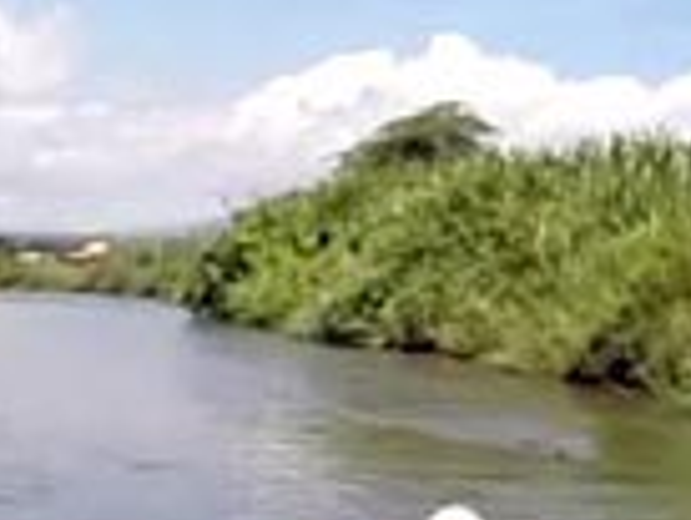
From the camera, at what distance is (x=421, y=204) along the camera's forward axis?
49.1 metres

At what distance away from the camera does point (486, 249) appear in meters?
44.8

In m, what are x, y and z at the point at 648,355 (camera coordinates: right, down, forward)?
(4.01, 1.27, 33.77)

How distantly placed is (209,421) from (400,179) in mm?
29625

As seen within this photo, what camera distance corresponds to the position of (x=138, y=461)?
2389 centimetres

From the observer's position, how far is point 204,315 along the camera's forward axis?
2688 inches

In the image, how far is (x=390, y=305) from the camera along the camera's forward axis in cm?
4806

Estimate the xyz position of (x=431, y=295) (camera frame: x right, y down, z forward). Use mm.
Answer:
(1560, 640, 46287)

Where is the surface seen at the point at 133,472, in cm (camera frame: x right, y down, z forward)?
(-189, 189, 2292)

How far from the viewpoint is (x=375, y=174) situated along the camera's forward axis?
201 ft

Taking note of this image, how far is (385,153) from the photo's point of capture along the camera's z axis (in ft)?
208

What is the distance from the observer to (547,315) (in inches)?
1525

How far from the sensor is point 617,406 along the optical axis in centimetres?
3152
